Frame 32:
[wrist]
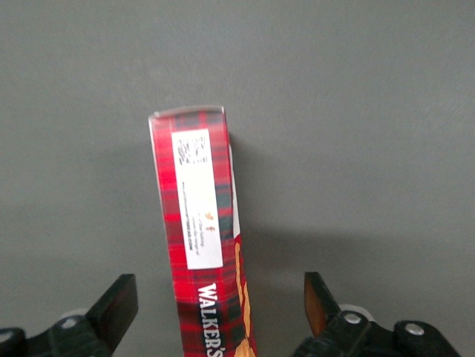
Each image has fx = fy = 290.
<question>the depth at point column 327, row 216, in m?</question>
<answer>Approx. 0.255 meters.</answer>
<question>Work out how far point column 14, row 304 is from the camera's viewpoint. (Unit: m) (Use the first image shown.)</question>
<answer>Approx. 0.262 meters.</answer>
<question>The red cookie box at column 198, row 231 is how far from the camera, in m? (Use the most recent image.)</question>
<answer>Approx. 0.154 meters.</answer>
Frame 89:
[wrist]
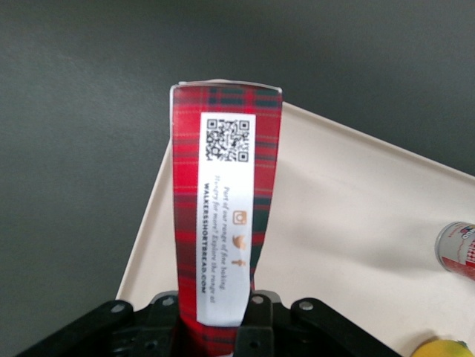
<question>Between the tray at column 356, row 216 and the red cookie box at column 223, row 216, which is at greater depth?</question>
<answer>The tray.</answer>
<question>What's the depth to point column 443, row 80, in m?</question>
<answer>Approx. 0.288 meters.</answer>
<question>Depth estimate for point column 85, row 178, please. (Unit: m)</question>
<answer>Approx. 0.254 meters.</answer>
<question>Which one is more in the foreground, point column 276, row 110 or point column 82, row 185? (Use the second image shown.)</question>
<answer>Point column 276, row 110.</answer>
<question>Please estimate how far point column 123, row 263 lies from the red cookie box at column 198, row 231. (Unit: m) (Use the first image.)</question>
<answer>Approx. 0.142 meters.</answer>
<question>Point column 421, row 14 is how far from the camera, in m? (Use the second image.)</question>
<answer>Approx. 0.283 meters.</answer>
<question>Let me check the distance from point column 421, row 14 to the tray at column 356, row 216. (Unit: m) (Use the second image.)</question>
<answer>Approx. 0.209 meters.</answer>
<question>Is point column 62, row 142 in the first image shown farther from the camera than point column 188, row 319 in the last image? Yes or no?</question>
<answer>Yes.</answer>
